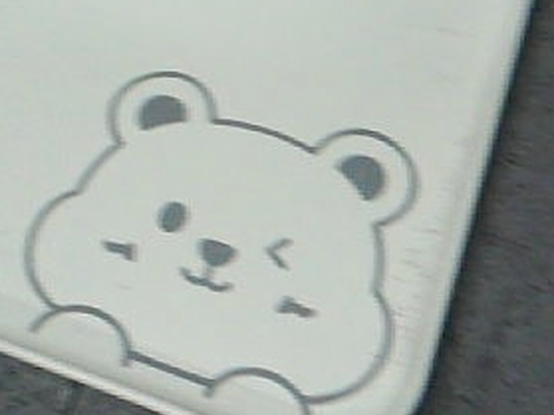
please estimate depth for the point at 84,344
about 11.5in
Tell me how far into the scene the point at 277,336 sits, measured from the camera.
about 11.5in
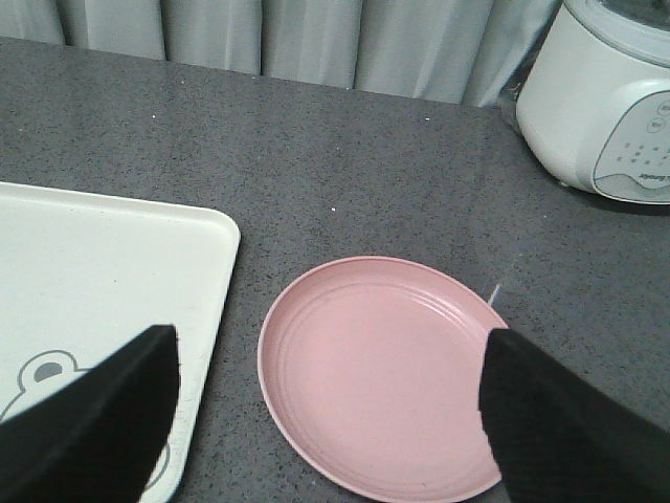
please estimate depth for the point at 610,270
about 20.4in
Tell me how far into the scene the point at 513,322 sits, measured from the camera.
about 17.7in
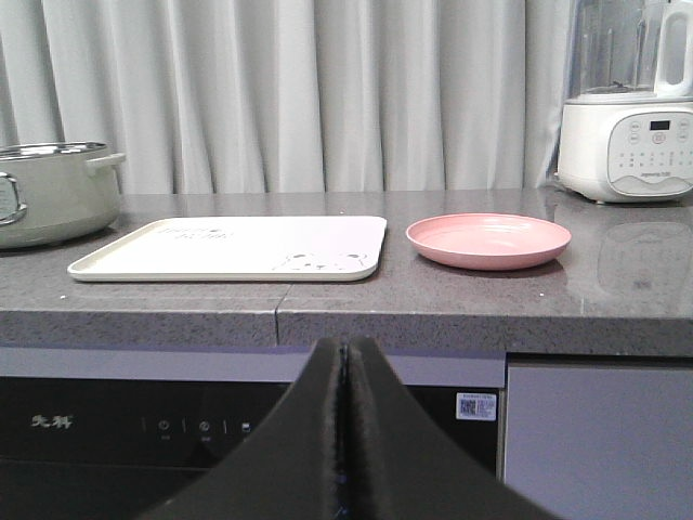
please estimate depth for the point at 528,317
about 19.8in
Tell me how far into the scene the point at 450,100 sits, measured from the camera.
about 42.5in
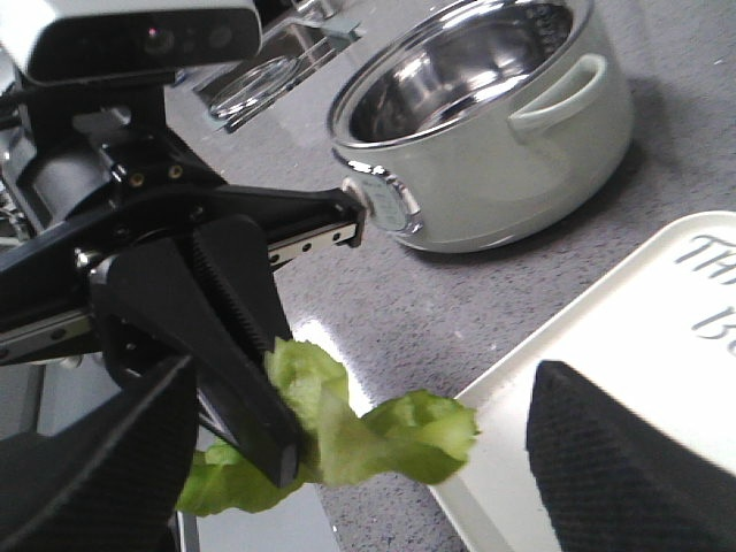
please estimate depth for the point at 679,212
about 16.7in
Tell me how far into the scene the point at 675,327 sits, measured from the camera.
about 14.0in
